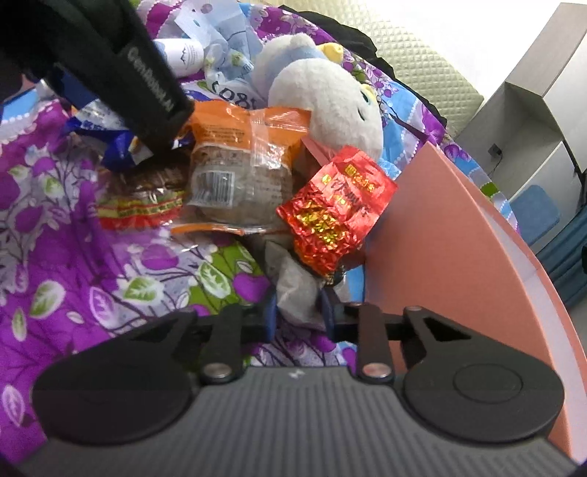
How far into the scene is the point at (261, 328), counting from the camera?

About 0.088 m.

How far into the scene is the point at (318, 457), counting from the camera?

About 0.032 m.

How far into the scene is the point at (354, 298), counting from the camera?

About 0.217 m.

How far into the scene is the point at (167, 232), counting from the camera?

About 0.155 m.

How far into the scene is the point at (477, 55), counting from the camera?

About 1.322 m.

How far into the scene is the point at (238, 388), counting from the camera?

About 0.050 m.

